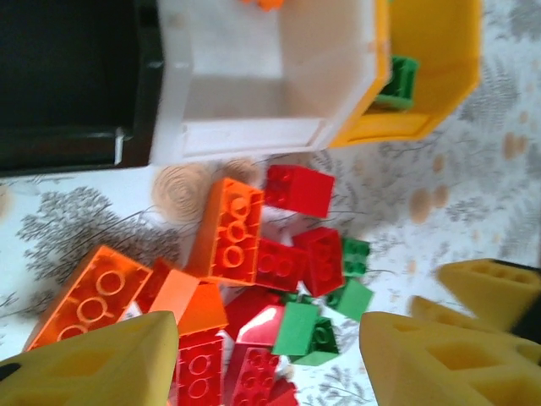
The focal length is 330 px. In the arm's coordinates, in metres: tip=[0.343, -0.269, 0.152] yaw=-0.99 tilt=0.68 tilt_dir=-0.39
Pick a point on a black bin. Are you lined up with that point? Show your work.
Black bin: at (68, 76)
Going straight down, the gripper lands at: (157, 243)
Error right in the picture ~ -0.045 m
Error up in the picture ~ 0.096 m
Picture right, in the arm's axes = (cos(yaw), sin(yaw)) = (cos(-0.99), sin(-0.99)) = (0.549, -0.836)
Picture up, in the arm's axes = (-sin(yaw), cos(yaw)) = (0.836, 0.549)
Move = error right * picture right + error up * picture up = -0.045 * (0.549, -0.836) + 0.096 * (0.836, 0.549) = (0.056, 0.090) m
Target = tip + move = (0.343, -0.269) + (0.056, 0.090) = (0.399, -0.179) m
Distance to move = sqrt(0.056**2 + 0.090**2) = 0.106 m
Lined up (within 0.02 m)? 0.106 >= 0.02, so no
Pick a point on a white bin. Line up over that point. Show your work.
White bin: at (254, 135)
Going straight down, the gripper lands at: (157, 243)
Error right in the picture ~ 0.048 m
Error up in the picture ~ 0.066 m
Picture right, in the arm's axes = (cos(yaw), sin(yaw)) = (cos(-0.99), sin(-0.99)) = (0.549, -0.836)
Picture up, in the arm's axes = (-sin(yaw), cos(yaw)) = (0.836, 0.549)
Move = error right * picture right + error up * picture up = 0.048 * (0.549, -0.836) + 0.066 * (0.836, 0.549) = (0.082, -0.004) m
Target = tip + move = (0.343, -0.269) + (0.082, -0.004) = (0.425, -0.273) m
Distance to move = sqrt(0.082**2 + (-0.004)**2) = 0.082 m
Lined up before moving (within 0.02 m)? 0.082 >= 0.02, so no
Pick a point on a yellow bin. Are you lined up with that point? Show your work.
Yellow bin: at (439, 51)
Going straight down, the gripper lands at: (157, 243)
Error right in the picture ~ 0.213 m
Error up in the picture ~ 0.141 m
Picture right, in the arm's axes = (cos(yaw), sin(yaw)) = (cos(-0.99), sin(-0.99)) = (0.549, -0.836)
Picture up, in the arm's axes = (-sin(yaw), cos(yaw)) = (0.836, 0.549)
Move = error right * picture right + error up * picture up = 0.213 * (0.549, -0.836) + 0.141 * (0.836, 0.549) = (0.235, -0.101) m
Target = tip + move = (0.343, -0.269) + (0.235, -0.101) = (0.578, -0.370) m
Distance to move = sqrt(0.235**2 + (-0.101)**2) = 0.256 m
Lined up (within 0.02 m)? 0.256 >= 0.02, so no
